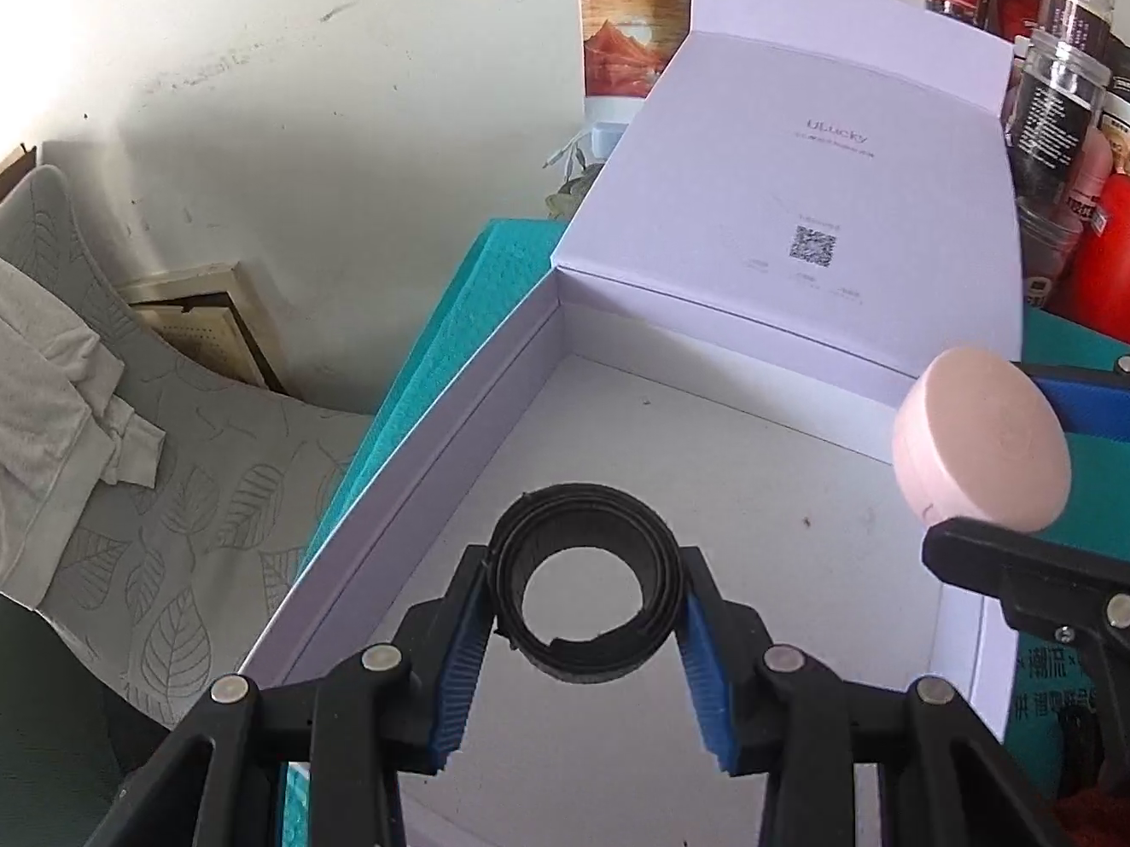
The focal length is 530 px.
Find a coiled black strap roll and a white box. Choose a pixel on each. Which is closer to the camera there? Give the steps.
Coiled black strap roll: at (573, 514), depth ≈ 11.8 cm
White box: at (692, 368), depth ≈ 24.3 cm
Comparison: 11.8 < 24.3
Closer: coiled black strap roll
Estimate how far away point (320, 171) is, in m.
0.47
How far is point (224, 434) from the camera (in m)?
0.62
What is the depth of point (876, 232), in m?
0.21
